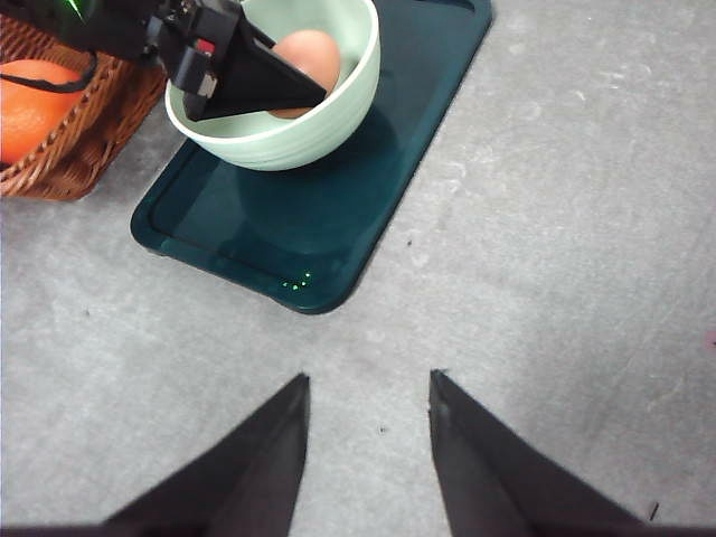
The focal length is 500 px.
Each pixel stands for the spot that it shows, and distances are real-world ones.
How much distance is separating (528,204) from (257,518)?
0.25 meters

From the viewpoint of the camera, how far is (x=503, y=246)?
284 mm

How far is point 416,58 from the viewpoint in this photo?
14.06 inches

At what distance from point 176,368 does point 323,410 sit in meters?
0.09

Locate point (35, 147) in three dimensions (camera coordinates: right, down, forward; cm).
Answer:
(-20.7, -7.5, 31.6)

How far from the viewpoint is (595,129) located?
12.08 inches

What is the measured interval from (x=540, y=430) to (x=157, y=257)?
0.817 feet

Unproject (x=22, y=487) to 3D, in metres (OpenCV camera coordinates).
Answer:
(-0.188, 0.120, 0.276)

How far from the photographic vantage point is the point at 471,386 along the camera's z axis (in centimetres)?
25.4

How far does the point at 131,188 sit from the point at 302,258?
150 millimetres

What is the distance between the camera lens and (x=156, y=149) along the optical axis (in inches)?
14.68

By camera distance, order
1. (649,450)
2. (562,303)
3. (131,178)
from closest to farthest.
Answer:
(649,450) → (562,303) → (131,178)

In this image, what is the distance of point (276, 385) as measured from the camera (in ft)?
0.90

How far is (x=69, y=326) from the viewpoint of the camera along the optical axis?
0.32 m

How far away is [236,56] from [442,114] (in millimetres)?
136

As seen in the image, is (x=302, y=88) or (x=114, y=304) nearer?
(x=302, y=88)

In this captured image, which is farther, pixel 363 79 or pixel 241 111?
pixel 241 111

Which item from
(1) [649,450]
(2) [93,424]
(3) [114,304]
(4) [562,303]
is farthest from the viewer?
(3) [114,304]

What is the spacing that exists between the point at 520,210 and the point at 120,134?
0.945ft

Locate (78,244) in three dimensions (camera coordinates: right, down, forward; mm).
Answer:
(-196, -15, 346)

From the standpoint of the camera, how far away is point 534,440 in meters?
0.24

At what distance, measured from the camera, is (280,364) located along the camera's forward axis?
279 mm

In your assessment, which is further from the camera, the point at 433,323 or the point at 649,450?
the point at 433,323
